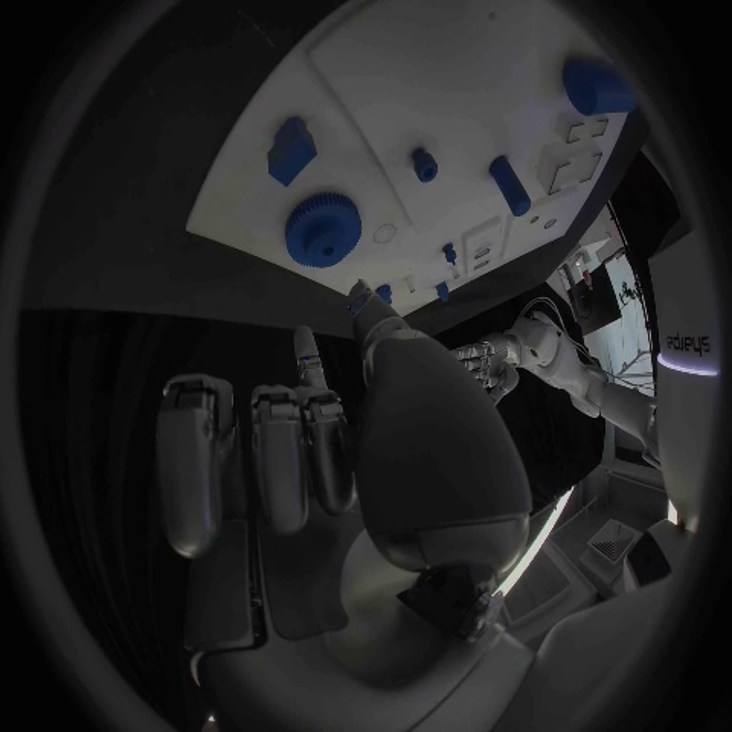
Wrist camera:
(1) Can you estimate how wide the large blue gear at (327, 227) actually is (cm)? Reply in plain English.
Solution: Width-wise, the large blue gear at (327, 227) comes in at 5.8 cm.
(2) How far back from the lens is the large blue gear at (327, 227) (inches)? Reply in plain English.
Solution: The camera is separated from the large blue gear at (327, 227) by 5.2 in.
